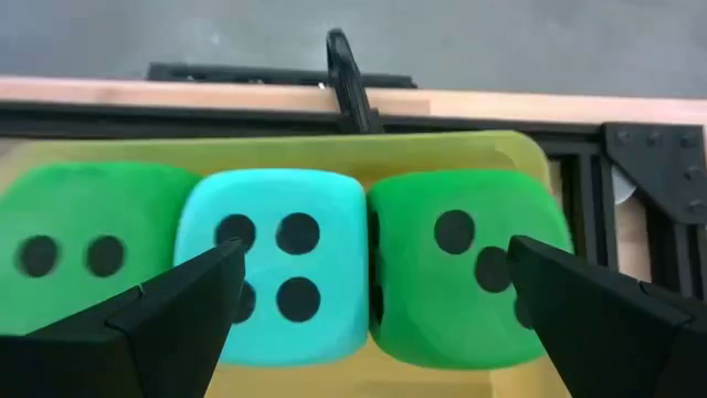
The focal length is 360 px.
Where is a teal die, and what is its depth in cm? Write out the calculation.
Pixel: (276, 265)
Endpoints: (267, 168), (273, 366)
Size in the image = √((273 − 267)² + (366 − 168)²) = 198 px
Actual size ≈ 7.8 cm
Depth = focal length × actual size ÷ size in the image = 360 × 7.8 ÷ 198 = 14.2 cm
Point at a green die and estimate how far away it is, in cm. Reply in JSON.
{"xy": [84, 265], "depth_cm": 14.3}
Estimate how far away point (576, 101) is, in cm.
23.9
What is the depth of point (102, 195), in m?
0.147
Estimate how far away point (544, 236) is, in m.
0.141
